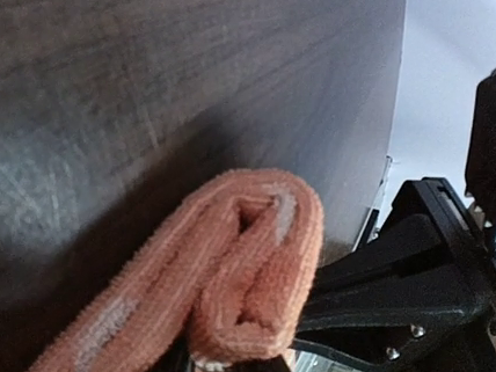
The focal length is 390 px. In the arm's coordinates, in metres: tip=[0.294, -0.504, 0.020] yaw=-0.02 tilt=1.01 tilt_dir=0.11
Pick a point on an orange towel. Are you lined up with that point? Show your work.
Orange towel: at (225, 271)
Going straight down, the gripper lands at: (176, 313)
Offset right in the image: about -0.006 m, after correcting for the viewing angle (in raw pixels, the point is right of the landing spot)
Offset up in the image: about 0.028 m
Image right, in the arm's axes = (cos(yaw), sin(yaw)) = (cos(-0.02), sin(-0.02)) = (1.000, -0.020)
Image up, in the arm's axes = (-sin(yaw), cos(yaw)) = (0.020, 1.000)
Move = offset right * image right + offset up * image up = -0.006 * (1.000, -0.020) + 0.028 * (0.020, 1.000) = (-0.005, 0.028) m
Target = tip + move = (0.294, -0.504) + (-0.005, 0.028) = (0.289, -0.476) m
Distance to move = sqrt((-0.005)^2 + 0.028^2) = 0.028 m
Lined up (within 0.02 m)? 0.028 >= 0.02, so no
